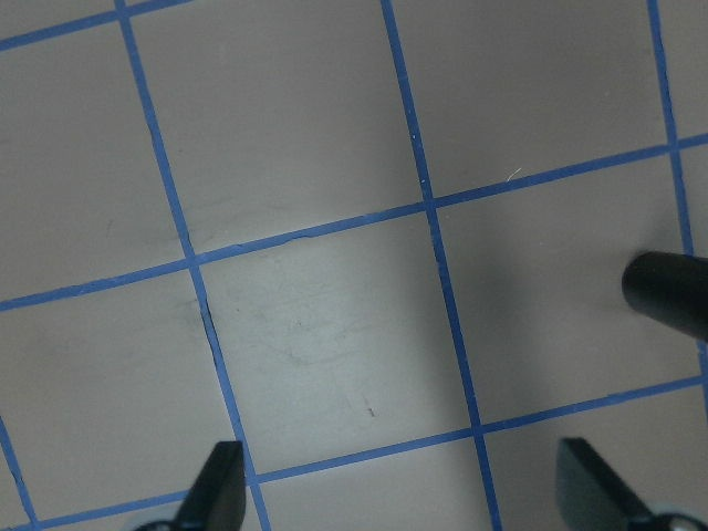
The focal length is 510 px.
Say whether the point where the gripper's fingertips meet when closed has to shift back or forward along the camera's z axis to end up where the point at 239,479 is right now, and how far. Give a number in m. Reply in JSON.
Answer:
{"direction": "back", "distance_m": 0.019}

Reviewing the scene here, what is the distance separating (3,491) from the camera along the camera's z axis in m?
0.539

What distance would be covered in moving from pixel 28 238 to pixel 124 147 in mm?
133

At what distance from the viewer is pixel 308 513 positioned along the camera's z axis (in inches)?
21.40

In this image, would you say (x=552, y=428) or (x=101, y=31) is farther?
(x=552, y=428)

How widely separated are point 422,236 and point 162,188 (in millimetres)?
258

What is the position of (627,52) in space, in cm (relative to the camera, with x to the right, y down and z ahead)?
(25.4, -20.0, 48.1)

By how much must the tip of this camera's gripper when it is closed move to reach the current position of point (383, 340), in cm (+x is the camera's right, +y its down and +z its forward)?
(1.3, 1.8, 35.8)

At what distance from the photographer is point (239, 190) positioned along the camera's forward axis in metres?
0.498

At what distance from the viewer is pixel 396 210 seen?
19.73 inches

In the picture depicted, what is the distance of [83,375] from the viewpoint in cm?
52.2

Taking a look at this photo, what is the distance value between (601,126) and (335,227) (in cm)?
27.3

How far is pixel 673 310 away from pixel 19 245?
1.988 feet

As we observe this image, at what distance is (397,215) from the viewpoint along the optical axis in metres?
0.502

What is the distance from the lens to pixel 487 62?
483 mm

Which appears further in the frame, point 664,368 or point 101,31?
point 664,368

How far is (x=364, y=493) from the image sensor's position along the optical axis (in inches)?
21.28

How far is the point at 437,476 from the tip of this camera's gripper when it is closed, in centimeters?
41.8

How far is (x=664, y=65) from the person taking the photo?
48.3 cm

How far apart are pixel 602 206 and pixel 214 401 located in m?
0.436

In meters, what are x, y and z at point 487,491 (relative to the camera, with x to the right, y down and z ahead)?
(0.136, 0.240, 0.541)

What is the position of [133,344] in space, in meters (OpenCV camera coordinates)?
(-0.229, 0.081, 0.518)

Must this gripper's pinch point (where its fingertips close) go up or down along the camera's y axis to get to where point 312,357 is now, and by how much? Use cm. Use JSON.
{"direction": "down", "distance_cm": 3.6}

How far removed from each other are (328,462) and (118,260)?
29.7 centimetres
